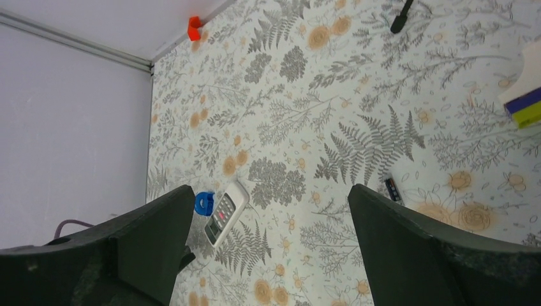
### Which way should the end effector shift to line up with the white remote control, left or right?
left

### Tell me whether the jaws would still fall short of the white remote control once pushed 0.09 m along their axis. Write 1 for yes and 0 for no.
1

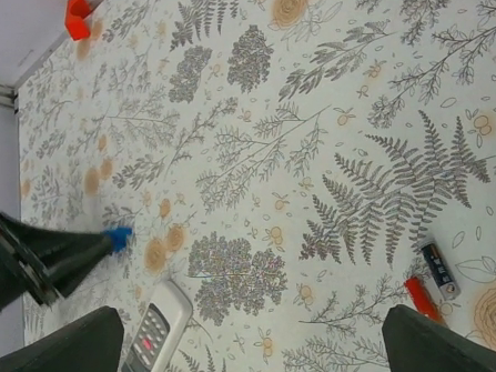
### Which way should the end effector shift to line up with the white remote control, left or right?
left

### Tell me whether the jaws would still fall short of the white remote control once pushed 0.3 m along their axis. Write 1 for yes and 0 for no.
0

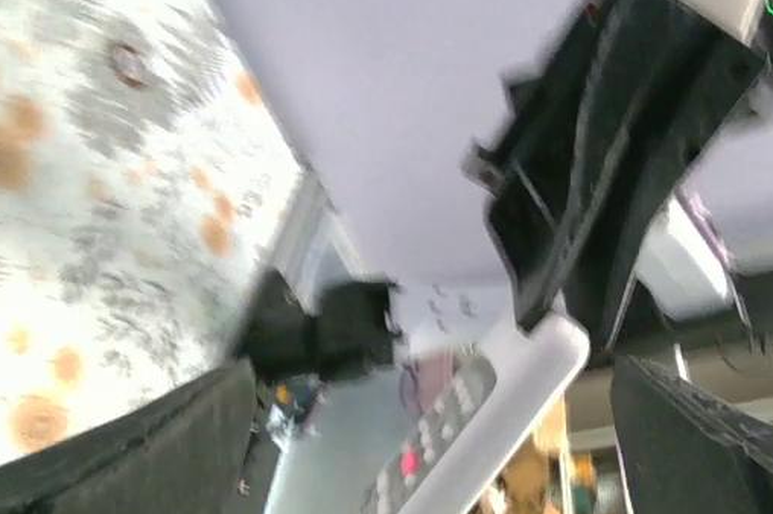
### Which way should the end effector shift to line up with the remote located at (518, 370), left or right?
right

